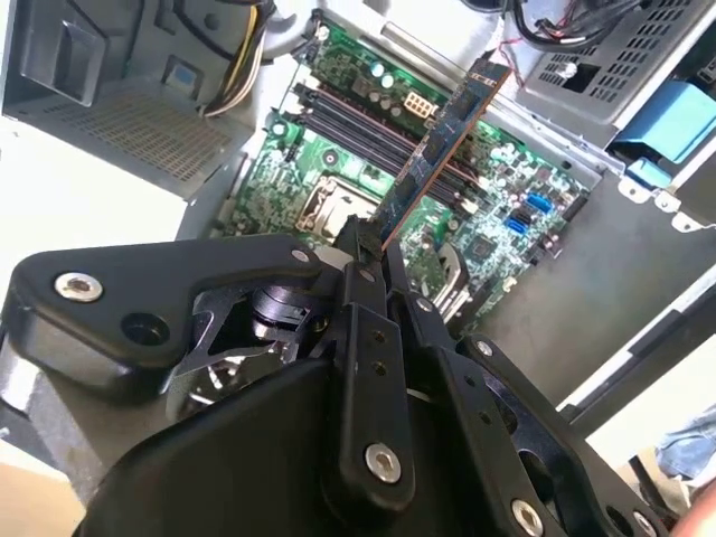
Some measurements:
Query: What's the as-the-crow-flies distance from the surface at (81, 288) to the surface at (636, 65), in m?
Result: 0.244 m
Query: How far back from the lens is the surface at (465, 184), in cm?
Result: 34.0 cm
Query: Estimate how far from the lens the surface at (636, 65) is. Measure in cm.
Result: 20.7 cm
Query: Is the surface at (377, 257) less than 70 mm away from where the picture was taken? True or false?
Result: False
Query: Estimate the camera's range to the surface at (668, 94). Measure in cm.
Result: 18.6 cm
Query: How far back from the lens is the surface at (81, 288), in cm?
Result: 6.8 cm
